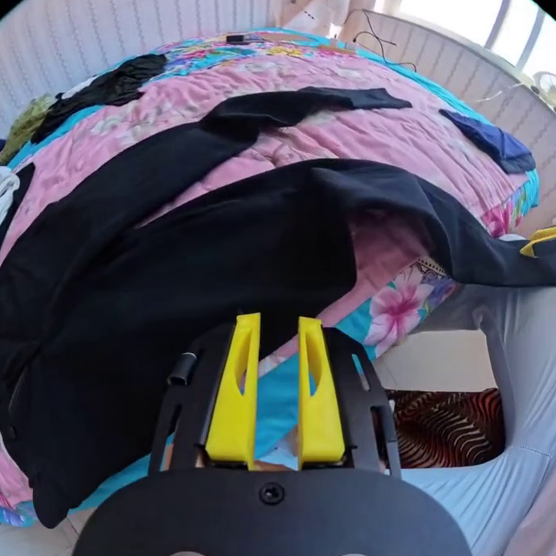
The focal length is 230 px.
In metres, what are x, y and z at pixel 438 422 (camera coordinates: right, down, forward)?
(0.348, 0.292, 0.345)

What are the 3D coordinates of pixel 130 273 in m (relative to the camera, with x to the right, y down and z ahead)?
(-0.186, -0.012, 0.256)

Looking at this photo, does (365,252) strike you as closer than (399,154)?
Yes

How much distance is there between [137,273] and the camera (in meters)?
0.257

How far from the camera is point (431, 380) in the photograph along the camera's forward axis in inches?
33.87

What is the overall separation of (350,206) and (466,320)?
57.9 cm

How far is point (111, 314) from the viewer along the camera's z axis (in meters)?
0.229

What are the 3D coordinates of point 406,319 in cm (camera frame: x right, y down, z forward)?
(21.8, 6.4, 34.5)

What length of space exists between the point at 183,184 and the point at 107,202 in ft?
0.412

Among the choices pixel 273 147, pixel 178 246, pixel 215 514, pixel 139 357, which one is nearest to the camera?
pixel 215 514

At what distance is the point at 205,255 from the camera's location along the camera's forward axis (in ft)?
0.875

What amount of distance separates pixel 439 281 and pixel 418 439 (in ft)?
1.115

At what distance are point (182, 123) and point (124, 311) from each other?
0.479 metres

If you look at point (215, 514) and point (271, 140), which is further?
point (271, 140)

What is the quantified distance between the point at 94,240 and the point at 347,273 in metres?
0.346

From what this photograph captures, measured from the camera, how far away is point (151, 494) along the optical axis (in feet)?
0.113

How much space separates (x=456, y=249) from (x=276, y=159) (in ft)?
1.150

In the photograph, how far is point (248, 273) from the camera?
10.32 inches

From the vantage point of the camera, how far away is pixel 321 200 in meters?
0.291

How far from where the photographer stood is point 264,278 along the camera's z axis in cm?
26.1

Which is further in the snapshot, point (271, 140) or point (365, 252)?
point (271, 140)

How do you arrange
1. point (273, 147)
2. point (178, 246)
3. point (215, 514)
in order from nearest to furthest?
point (215, 514) → point (178, 246) → point (273, 147)

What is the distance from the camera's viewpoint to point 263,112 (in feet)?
1.441
